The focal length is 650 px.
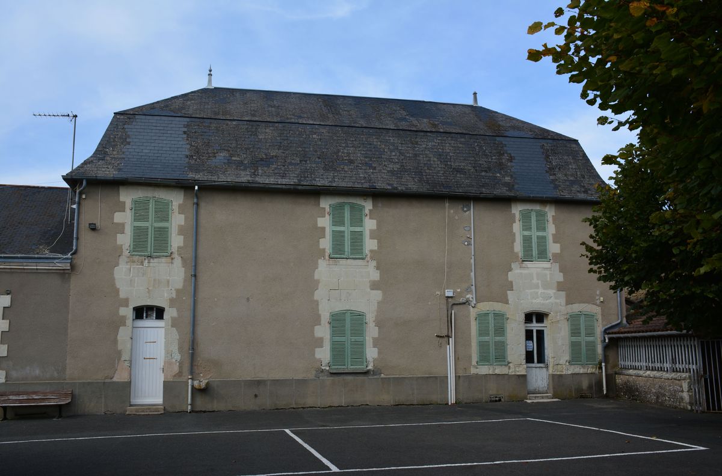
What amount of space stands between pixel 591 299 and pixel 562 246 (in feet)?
4.64

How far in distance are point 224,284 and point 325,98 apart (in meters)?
6.63

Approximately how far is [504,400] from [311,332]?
4557 mm

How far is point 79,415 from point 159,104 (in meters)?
7.34

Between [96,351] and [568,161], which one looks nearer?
[96,351]

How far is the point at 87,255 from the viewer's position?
13.2m

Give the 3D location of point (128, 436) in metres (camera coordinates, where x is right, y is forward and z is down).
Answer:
(-3.49, 9.82, 2.98)

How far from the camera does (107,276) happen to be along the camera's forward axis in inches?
521

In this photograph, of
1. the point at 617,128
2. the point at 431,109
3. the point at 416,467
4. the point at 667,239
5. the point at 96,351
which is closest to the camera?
the point at 617,128

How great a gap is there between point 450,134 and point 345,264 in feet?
14.5

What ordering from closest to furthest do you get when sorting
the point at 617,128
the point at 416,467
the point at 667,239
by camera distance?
the point at 617,128 → the point at 416,467 → the point at 667,239

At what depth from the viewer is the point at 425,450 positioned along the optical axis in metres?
8.27

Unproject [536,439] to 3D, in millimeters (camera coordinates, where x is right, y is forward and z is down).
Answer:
(2419, 9031, 2784)

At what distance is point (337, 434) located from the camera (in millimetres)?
9758

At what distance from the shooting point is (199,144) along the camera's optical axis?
14594 mm

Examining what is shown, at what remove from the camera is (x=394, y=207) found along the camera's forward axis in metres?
14.7

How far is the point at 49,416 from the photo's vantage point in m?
12.4

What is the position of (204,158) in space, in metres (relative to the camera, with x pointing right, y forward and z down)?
(-3.42, 14.29, -1.73)

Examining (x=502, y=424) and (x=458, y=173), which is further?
(x=458, y=173)

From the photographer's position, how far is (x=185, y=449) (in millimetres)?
8523

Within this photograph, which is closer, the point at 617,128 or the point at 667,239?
the point at 617,128

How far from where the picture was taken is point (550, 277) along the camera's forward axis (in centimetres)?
1515

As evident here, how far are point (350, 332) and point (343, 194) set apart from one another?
3.02 metres
